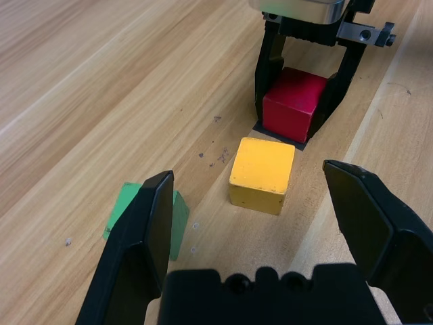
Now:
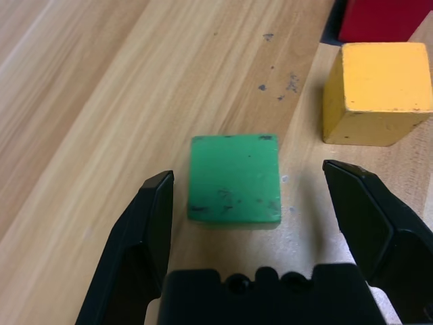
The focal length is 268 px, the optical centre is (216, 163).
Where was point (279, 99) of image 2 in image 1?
[210, 165]
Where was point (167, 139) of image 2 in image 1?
[123, 181]
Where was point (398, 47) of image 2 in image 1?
[276, 146]
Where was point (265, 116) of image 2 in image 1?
[196, 177]
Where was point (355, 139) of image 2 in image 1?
[249, 205]
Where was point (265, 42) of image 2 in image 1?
[214, 122]
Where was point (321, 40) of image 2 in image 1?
[253, 128]
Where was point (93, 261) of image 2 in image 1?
[42, 261]
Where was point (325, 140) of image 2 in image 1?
[231, 202]
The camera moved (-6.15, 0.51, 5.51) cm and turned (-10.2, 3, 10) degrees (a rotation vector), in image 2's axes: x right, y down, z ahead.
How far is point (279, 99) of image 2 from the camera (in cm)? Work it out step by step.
In image 1: (210, 165)
Lens distortion: small
Corrected for the turn = (210, 165) rotated by (10.2, -3, -10) degrees = (192, 119)
Parallax in x = 192 - 279 = -87 px
Pixels from centre = 192 - 216 = -24 px
Depth = (focal length * move right - pixels from centre * move ahead) / parallax = (268 * (-6.15) - (-24) * 5.51) / (-87) = (-1648.2 - (-132.24)) / (-87) = -1515.96 / (-87) = 17.4 cm
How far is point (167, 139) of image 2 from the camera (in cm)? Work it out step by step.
In image 1: (123, 181)
Lens distortion: small
Corrected for the turn = (123, 181) rotated by (10.2, -3, -10) degrees = (108, 151)
Parallax in x = 108 - 167 = -59 px
Pixels from centre = 108 - 216 = -108 px
Depth = (focal length * move right - pixels from centre * move ahead) / parallax = (268 * (-6.15) - (-108) * 5.51) / (-59) = (-1648.2 - (-595.08)) / (-59) = -1053.12 / (-59) = 17.8 cm
